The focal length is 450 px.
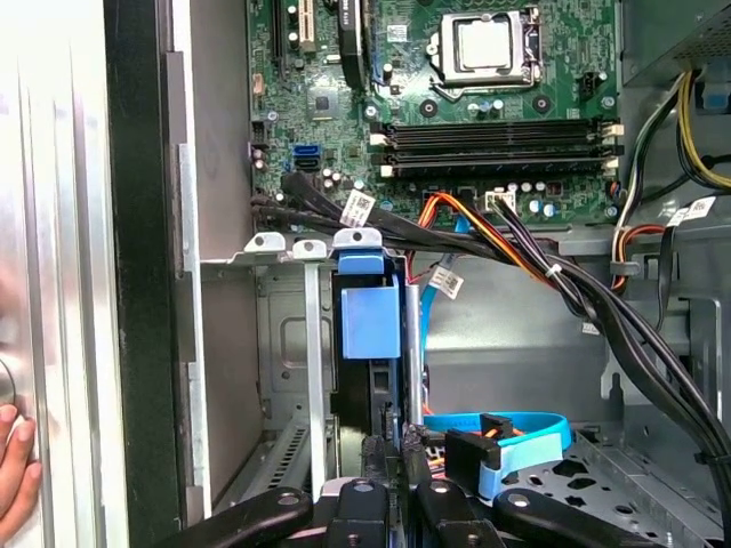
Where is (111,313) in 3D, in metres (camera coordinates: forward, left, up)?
(0.335, 0.190, -0.026)

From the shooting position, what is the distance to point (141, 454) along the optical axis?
15.3cm

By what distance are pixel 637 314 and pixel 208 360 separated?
8.53 inches

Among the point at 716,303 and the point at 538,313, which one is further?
the point at 538,313

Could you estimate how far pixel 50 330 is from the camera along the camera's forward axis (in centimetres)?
33.7

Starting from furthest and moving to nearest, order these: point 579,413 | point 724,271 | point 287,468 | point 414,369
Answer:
point 579,413
point 287,468
point 724,271
point 414,369

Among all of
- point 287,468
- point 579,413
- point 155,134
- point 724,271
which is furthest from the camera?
point 579,413

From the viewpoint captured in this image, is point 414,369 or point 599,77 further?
point 599,77

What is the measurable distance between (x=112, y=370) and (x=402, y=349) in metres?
0.26

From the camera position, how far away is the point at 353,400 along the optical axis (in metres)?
0.17

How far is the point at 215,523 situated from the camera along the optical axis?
9.7cm

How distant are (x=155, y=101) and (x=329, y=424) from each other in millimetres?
130

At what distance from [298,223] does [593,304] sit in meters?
0.17

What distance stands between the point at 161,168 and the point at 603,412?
0.32 metres

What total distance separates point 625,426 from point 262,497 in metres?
0.29

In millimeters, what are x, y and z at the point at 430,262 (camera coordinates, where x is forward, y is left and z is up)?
(266, -38, 10)

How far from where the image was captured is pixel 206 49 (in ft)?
0.76

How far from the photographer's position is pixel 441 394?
32.3 cm

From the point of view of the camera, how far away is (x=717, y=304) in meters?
0.21

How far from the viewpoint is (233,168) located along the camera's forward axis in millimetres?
269

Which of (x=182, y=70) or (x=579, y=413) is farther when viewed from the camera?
(x=579, y=413)

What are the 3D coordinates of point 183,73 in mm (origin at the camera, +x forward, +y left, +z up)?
(155, 63, 71)

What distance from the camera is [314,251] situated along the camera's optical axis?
6.47 inches
